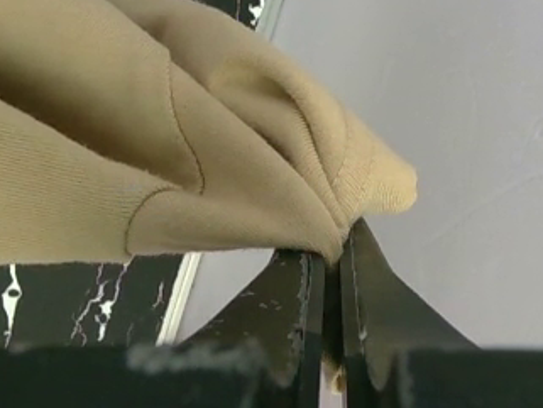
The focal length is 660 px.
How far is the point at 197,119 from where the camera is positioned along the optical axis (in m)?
0.132

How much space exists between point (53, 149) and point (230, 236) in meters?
0.038

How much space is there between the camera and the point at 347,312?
0.288ft

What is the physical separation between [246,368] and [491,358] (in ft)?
0.046

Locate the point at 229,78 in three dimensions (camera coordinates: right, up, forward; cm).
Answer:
(-0.9, 2.6, 13.7)

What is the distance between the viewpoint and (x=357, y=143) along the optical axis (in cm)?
13.1

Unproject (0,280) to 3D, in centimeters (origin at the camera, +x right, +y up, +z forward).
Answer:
(-15.3, -4.2, 40.0)

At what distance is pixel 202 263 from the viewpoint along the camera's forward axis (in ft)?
1.677

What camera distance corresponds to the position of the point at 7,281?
1.321ft

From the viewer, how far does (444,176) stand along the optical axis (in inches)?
17.51

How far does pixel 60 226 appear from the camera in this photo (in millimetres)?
130

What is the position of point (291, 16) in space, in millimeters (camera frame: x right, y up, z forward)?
(17, 158, 545)

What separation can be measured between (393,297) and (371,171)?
44 millimetres

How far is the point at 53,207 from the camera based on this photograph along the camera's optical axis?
0.128 meters

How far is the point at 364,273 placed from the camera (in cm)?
10.0

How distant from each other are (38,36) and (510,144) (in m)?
0.344

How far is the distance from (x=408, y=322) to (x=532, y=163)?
1.177 feet

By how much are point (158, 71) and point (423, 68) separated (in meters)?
0.364
